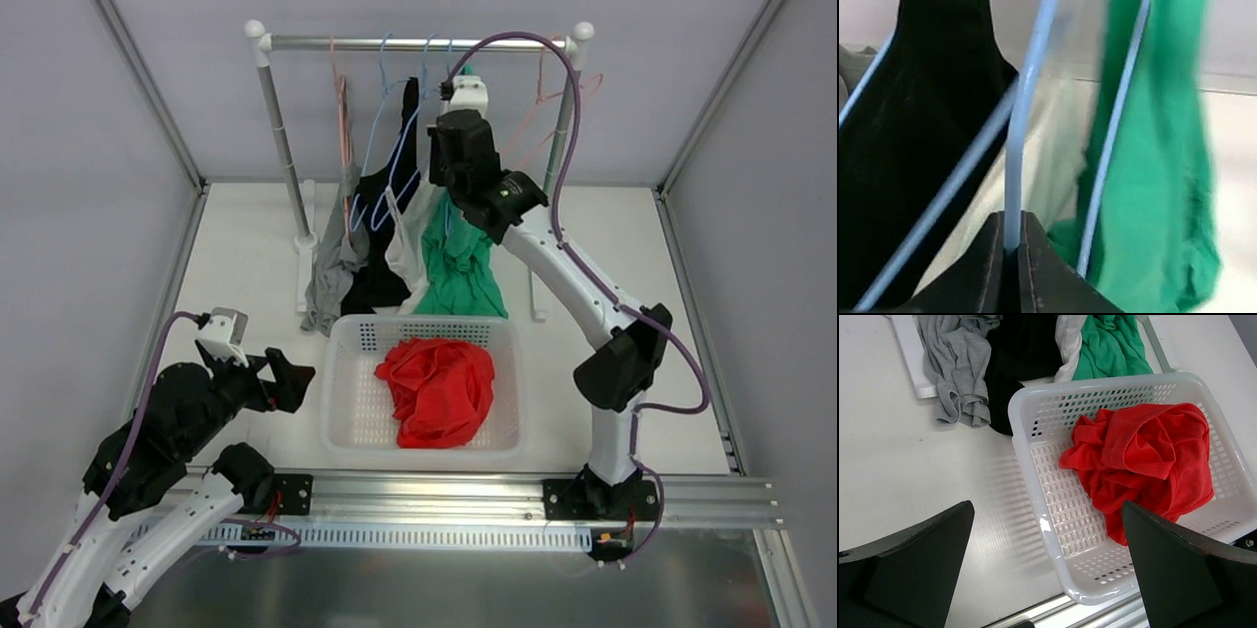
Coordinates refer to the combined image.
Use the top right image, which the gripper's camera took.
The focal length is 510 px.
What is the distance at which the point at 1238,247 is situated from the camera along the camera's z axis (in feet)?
1.578

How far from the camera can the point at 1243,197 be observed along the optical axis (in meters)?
0.501

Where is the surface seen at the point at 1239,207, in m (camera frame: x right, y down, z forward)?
(0.184, 0.050, 0.497)

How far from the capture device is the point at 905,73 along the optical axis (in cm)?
24.5

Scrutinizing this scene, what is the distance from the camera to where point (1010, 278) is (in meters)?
0.104

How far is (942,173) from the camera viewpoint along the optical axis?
31.8cm

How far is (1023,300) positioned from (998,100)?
0.287 m

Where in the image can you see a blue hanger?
(1013, 199)

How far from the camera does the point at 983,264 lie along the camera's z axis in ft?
0.330

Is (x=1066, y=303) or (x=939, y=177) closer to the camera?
(x=1066, y=303)

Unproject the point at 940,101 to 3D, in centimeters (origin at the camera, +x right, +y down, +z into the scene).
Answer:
(-6.3, -3.2, 29.1)

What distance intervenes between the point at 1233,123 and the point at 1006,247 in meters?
0.466

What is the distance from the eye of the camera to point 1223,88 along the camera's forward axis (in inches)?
21.71

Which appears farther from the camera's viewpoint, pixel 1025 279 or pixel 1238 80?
pixel 1238 80

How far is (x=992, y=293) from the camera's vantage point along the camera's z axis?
8.7 cm

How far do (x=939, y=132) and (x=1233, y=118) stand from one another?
0.347 meters

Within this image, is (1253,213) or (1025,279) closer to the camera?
(1025,279)

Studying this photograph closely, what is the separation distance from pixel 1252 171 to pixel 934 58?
0.367 metres
